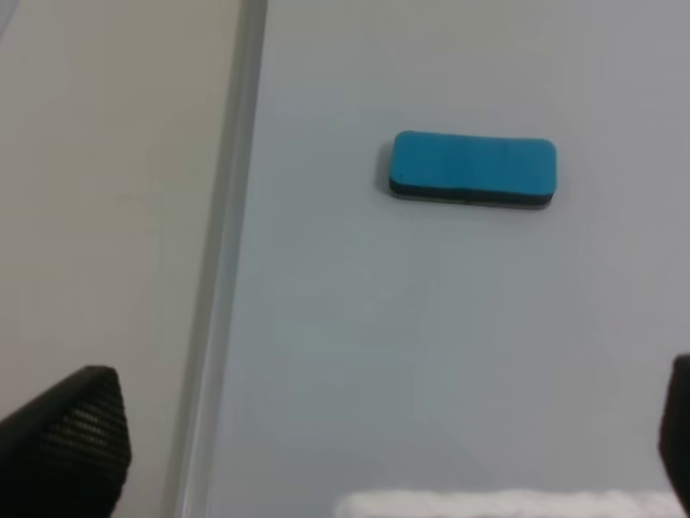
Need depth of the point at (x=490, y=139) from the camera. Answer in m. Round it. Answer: Its depth is about 0.42 m.
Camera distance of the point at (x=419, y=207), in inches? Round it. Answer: The depth is 17 in.
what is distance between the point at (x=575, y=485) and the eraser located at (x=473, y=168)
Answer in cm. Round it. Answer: Estimated: 19 cm.
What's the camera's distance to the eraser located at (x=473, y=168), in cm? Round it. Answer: I'd estimate 41 cm.
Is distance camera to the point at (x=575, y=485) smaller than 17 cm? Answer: No.
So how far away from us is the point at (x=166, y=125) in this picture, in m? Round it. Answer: The point at (x=166, y=125) sits about 0.47 m away.
